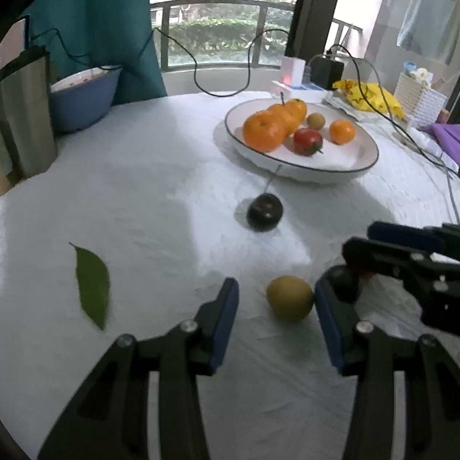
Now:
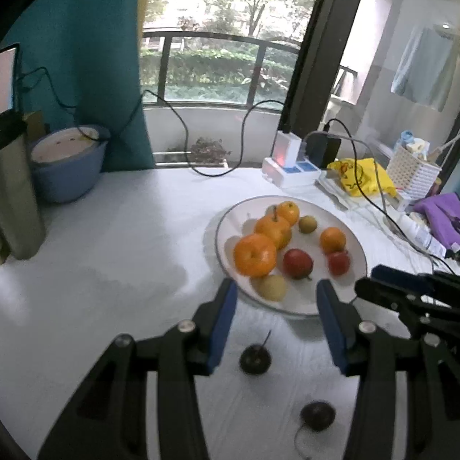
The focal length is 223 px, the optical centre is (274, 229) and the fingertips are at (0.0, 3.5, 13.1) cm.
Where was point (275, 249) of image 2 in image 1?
[284, 128]
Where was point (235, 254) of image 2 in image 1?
[245, 128]
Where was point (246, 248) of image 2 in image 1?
[255, 119]
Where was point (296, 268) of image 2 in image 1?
[305, 142]
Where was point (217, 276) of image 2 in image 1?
[227, 155]
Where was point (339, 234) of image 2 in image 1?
[348, 125]
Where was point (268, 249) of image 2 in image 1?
[277, 123]
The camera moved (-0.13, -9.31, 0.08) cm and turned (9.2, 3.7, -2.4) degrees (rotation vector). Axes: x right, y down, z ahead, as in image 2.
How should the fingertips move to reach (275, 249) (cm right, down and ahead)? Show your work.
Same point in image 1: (284, 128)
Lens distortion: too large to triangulate
Depth by eye: about 22.5 cm
Right of the camera = (x - centre x) * depth / focal length = (275 - 274) * 22.5 / 223 = 0.1 cm
Down from the camera = (y - centre y) * depth / focal length = (249 - 229) * 22.5 / 223 = 2.0 cm
From the fingertips = (right, down, depth) - fingertips = (0.1, 2.0, 22.5) - (0.0, 3.5, 13.1) = (0.1, -1.5, 9.4) cm
Between the fingers? no
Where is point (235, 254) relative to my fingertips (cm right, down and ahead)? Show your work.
Same point in image 1: (245, 128)
Lens distortion: too large to triangulate
Depth by eye: about 21.2 cm
Right of the camera = (x - centre x) * depth / focal length = (235 - 274) * 21.2 / 223 = -3.7 cm
Down from the camera = (y - centre y) * depth / focal length = (254 - 229) * 21.2 / 223 = 2.4 cm
From the fingertips = (right, down, depth) - fingertips = (-3.7, 2.4, 21.2) - (0.0, 3.5, 13.1) = (-3.7, -1.1, 8.1) cm
Between the fingers? no
